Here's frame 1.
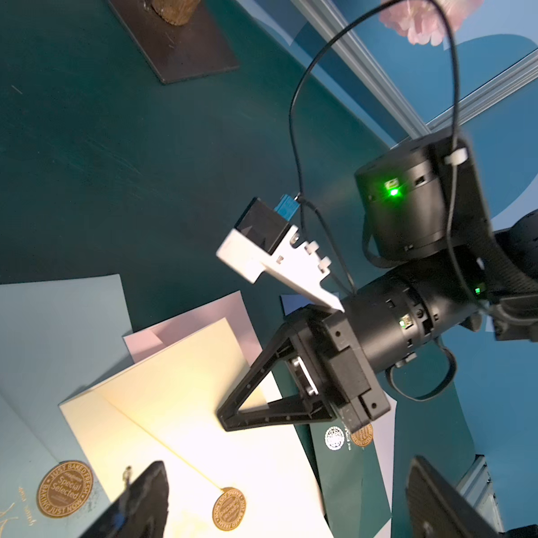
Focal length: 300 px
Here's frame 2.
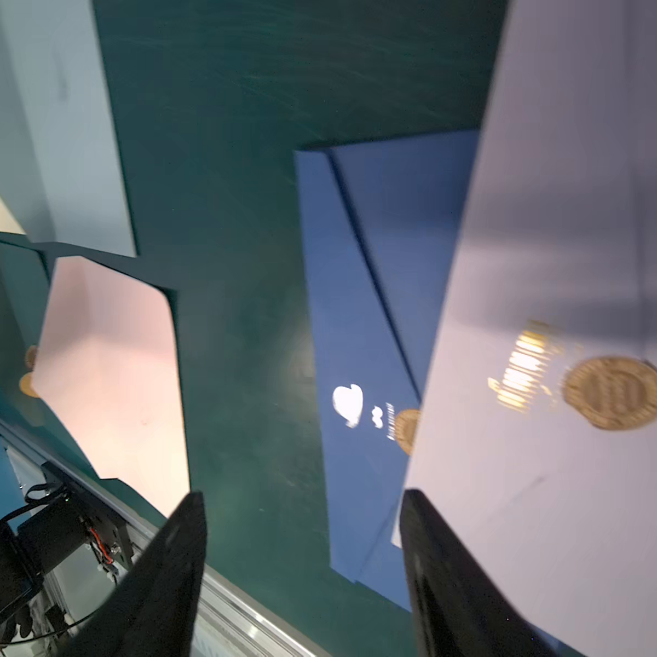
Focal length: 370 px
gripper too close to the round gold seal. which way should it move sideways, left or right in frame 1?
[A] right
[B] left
A
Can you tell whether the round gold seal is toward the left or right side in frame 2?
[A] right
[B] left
A
